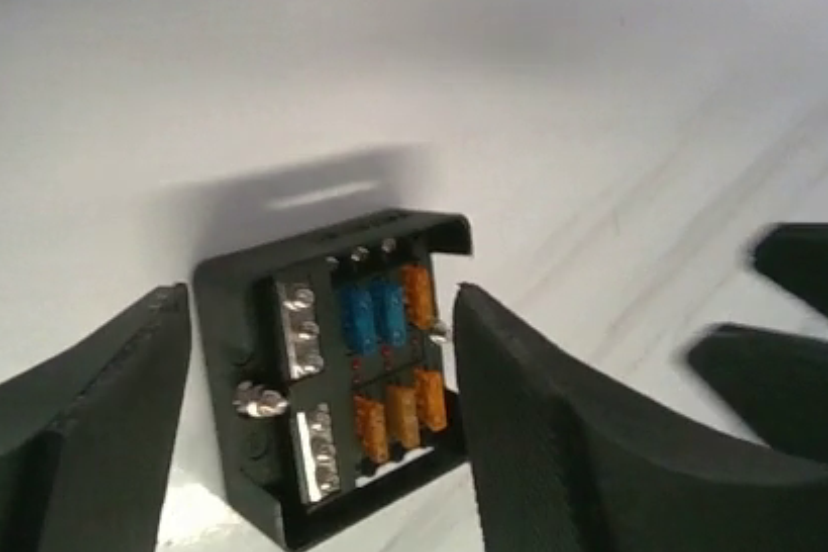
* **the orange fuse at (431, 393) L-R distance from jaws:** 4.2 centimeters to the right.
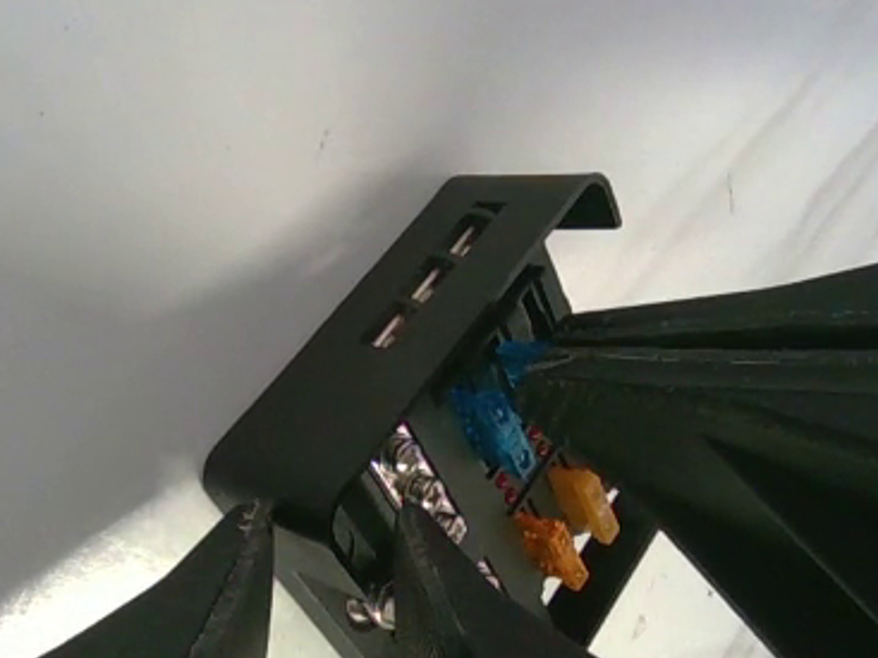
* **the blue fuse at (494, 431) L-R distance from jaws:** 3.5 centimeters to the right.
